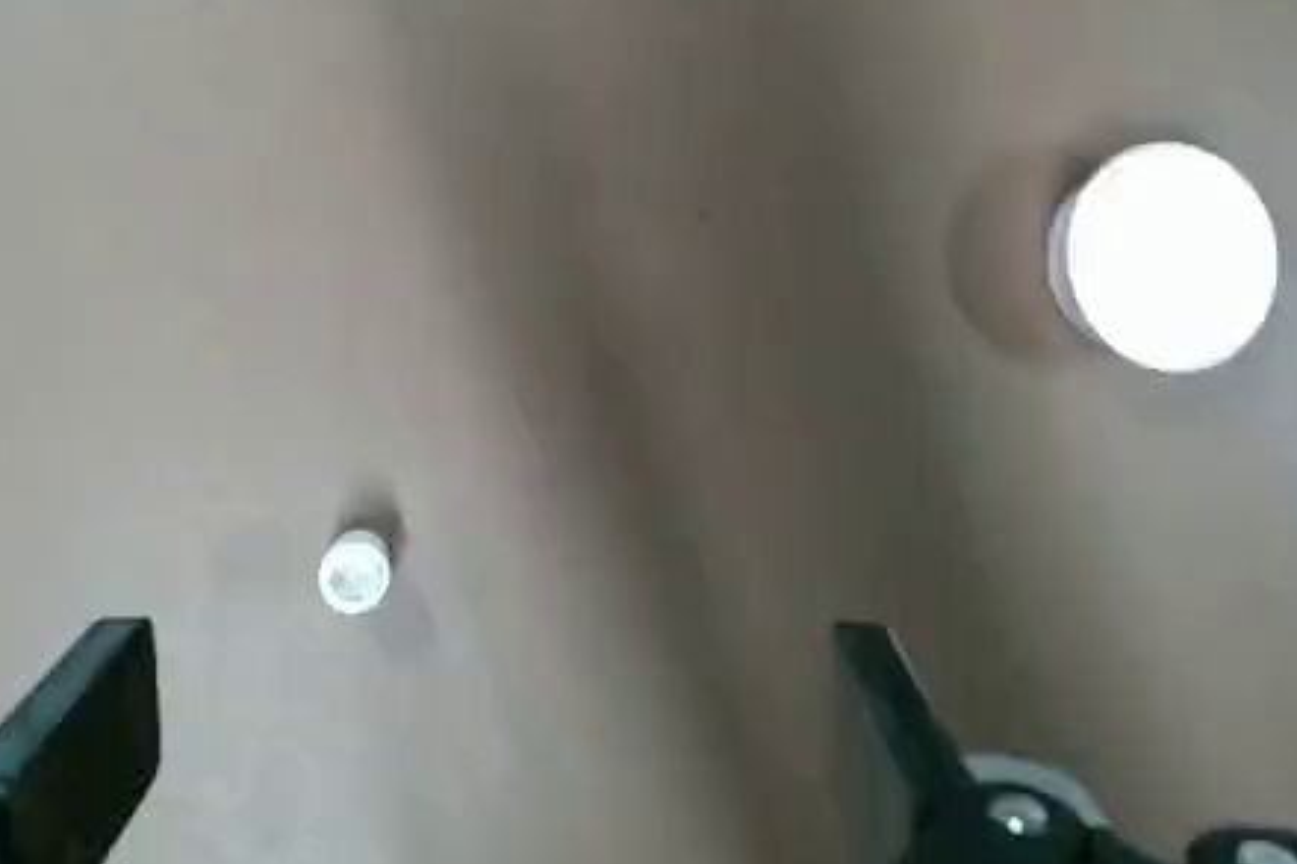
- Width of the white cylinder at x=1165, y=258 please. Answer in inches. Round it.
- About 5 inches.
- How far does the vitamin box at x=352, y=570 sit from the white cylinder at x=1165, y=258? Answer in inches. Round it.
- Looks like 18 inches.
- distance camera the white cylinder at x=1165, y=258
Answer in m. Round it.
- 0.60 metres.
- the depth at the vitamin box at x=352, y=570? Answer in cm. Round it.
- Somewhere near 55 centimetres.
